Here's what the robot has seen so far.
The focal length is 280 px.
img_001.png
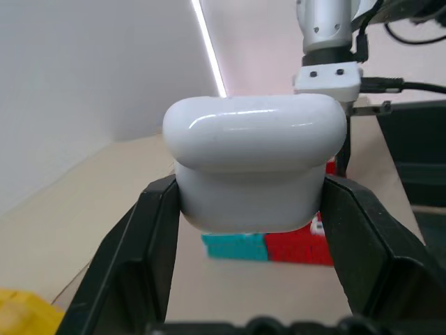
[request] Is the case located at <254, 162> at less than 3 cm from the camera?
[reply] No.
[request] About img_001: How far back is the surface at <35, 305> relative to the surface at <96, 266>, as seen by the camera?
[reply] 15.9 cm.
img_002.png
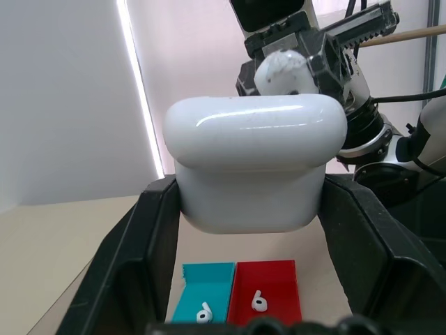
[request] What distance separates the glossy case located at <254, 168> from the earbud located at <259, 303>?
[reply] 27.3 cm.
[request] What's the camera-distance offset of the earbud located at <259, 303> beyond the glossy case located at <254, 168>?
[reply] 22.6 cm.
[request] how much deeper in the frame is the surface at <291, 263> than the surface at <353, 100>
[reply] 6.9 cm.
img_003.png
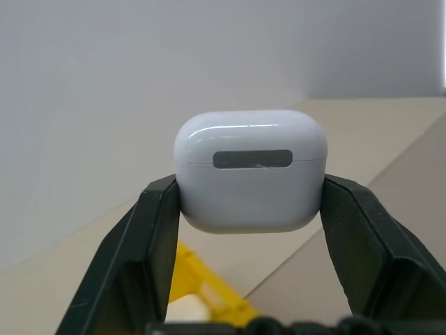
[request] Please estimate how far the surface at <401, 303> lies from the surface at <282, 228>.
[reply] 3.9 cm.
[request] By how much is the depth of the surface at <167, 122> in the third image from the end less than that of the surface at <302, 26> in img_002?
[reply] 6.4 cm.
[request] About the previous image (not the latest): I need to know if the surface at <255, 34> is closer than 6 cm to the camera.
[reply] No.
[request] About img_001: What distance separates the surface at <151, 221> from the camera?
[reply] 6.8 cm.
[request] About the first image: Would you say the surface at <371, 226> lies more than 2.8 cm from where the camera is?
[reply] Yes.
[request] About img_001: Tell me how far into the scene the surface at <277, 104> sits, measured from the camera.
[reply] 7.4 cm.
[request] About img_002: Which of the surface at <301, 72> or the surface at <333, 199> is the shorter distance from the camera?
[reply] The surface at <333, 199>.
